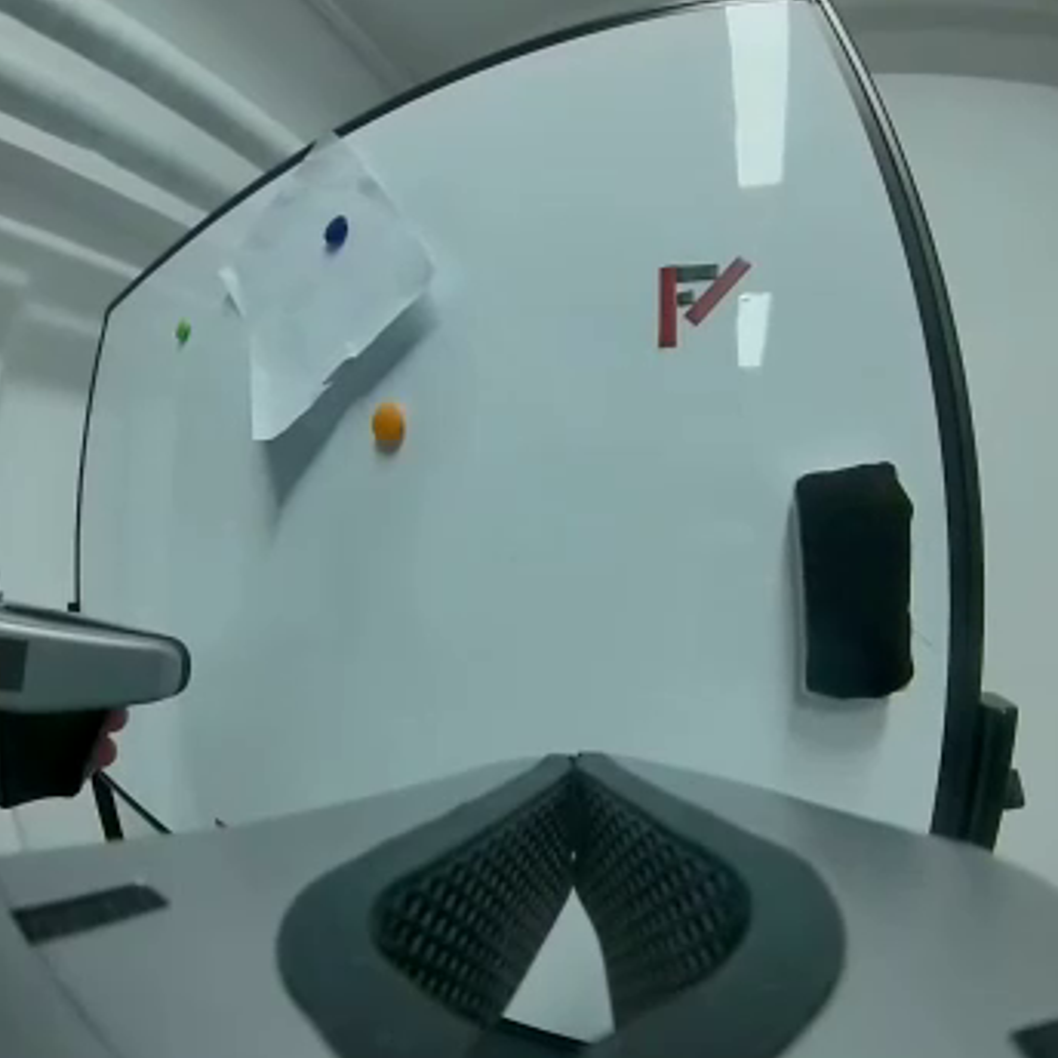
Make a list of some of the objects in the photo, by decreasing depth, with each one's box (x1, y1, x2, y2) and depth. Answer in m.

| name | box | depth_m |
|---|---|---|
| white paper sheet | [225, 138, 434, 440] | 0.381 |
| orange round magnet | [372, 400, 406, 452] | 0.329 |
| black whiteboard eraser | [794, 461, 913, 698] | 0.218 |

